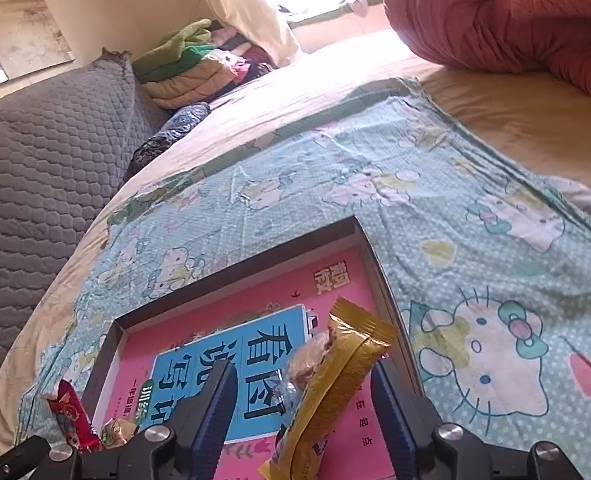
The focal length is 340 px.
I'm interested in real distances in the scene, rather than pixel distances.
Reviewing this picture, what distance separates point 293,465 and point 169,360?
19.7cm

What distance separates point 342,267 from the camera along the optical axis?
29.8cm

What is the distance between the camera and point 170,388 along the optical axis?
270 mm

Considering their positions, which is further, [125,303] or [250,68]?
[250,68]

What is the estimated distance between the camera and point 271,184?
20.17 inches

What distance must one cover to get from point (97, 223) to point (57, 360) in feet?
1.718

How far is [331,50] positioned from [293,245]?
142.1 cm

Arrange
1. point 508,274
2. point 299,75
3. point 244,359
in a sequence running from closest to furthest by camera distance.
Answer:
point 508,274, point 244,359, point 299,75

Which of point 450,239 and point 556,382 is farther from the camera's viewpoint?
point 450,239

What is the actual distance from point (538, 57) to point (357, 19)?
7.710ft

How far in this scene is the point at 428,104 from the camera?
51.0 centimetres

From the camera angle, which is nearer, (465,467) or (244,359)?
(465,467)

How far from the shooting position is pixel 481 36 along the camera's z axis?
1.629 ft

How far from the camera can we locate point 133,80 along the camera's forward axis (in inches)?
59.18

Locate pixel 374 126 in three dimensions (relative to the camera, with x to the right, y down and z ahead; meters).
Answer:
(0.127, -0.188, 0.526)

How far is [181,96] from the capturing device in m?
1.687

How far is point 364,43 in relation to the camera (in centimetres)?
122.5

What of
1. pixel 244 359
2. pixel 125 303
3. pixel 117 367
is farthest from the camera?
pixel 125 303

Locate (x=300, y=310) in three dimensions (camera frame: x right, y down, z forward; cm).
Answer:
(0.4, 5.9, 28.1)

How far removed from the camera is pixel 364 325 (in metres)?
0.162

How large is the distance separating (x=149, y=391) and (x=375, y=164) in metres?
0.375

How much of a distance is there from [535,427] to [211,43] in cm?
225.0

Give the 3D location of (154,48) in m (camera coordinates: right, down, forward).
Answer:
(-0.787, -1.096, 1.581)
